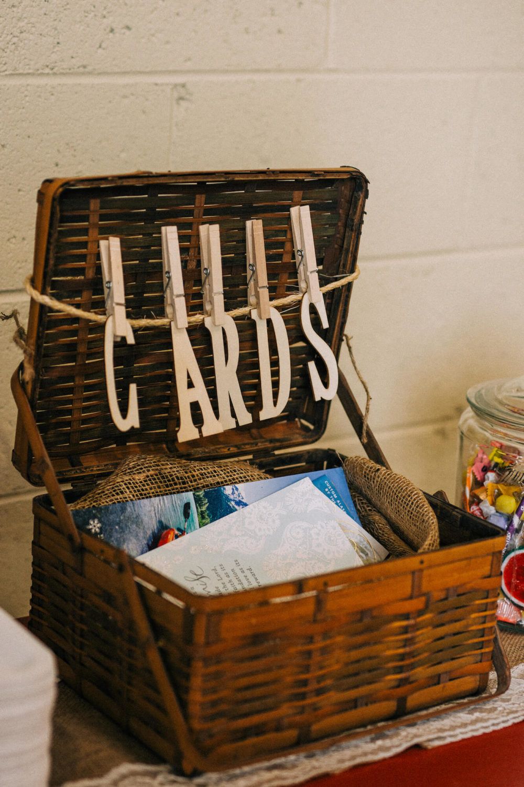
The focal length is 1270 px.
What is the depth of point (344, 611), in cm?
73.9
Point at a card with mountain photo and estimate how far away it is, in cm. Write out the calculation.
Location: (194, 510)
Endpoints: (81, 529), (345, 481)
Span in the image = √((345 − 81)² + (529 − 481)²) = 268 px
Actual span ≈ 17.8 cm
Depth = focal length × actual span / span in the image = 1270 × 17.8 / 268 = 84.4 cm
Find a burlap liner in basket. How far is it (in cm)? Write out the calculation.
Location: (363, 479)
Endpoints: (80, 498), (435, 517)
Span in the image = √((435 − 80)² + (517 − 498)²) = 356 px
Actual span ≈ 24.4 cm
Depth = focal length × actual span / span in the image = 1270 × 24.4 / 356 = 87.0 cm
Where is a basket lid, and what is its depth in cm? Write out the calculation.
Location: (152, 349)
Endpoints: (13, 453), (356, 170)
Span in the image = √((356 − 13)² + (453 − 170)²) = 445 px
Actual span ≈ 30.1 cm
Depth = focal length × actual span / span in the image = 1270 × 30.1 / 445 = 85.9 cm
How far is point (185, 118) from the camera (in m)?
0.963
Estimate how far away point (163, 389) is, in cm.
89.4
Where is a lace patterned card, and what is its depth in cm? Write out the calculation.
Location: (265, 544)
Endpoints: (141, 561), (357, 525)
Span in the image = √((357 − 141)² + (561 − 525)²) = 219 px
Actual span ≈ 14.3 cm
Depth = focal length × actual span / span in the image = 1270 × 14.3 / 219 = 82.9 cm
